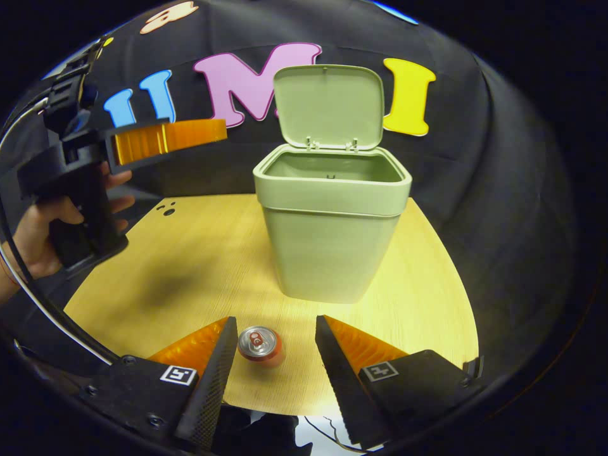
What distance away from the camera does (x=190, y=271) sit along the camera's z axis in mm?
422

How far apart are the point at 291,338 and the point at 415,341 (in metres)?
0.222

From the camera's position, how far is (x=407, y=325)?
290mm

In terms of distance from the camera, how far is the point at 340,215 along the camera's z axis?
223mm

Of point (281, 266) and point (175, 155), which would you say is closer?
point (281, 266)

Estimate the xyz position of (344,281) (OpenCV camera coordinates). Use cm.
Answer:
(6.3, 9.1, 29.8)

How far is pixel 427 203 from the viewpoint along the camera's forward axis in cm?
67.8

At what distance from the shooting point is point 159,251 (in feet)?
1.578

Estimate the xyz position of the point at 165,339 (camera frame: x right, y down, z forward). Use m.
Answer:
(-0.252, 0.243, 0.261)

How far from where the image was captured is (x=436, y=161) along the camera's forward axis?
53.3cm

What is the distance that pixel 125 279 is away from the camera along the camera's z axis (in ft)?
1.235

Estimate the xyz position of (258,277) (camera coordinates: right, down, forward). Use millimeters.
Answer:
(-95, 120, 410)

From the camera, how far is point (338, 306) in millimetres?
343

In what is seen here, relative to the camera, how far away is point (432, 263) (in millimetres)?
414

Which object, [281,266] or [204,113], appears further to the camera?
[204,113]

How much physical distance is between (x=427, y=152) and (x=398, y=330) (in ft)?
1.874

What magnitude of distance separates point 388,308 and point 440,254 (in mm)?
240

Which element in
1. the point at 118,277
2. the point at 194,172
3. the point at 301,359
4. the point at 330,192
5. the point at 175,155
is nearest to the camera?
the point at 330,192

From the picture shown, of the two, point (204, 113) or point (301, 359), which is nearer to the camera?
point (301, 359)

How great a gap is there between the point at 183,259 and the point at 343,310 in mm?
411

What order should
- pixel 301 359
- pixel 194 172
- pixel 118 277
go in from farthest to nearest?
pixel 194 172, pixel 118 277, pixel 301 359

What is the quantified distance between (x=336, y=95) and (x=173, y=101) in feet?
1.588

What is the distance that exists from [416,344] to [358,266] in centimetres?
20.6
